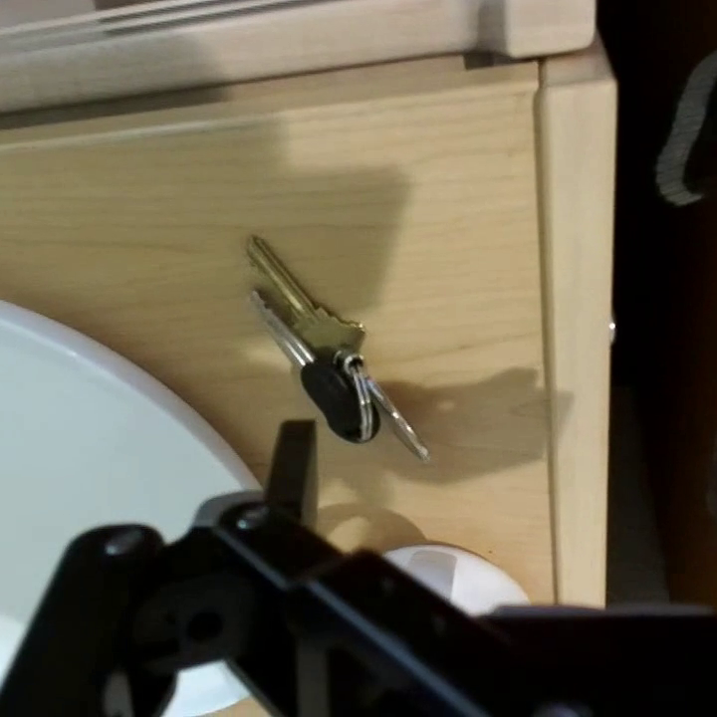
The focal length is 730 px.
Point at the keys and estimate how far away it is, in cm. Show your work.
Location: (338, 369)
Endpoints: (264, 239), (377, 433)
Size in the image = √((377 − 264)² + (433 − 239)²) = 225 px
Actual size ≈ 7.4 cm
Distance from the camera = focal length × actual size ÷ size in the image = 730 × 7.4 ÷ 225 = 24.0 cm
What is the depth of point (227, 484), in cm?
27.8
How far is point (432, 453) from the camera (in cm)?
26.4
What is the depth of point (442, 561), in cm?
28.0
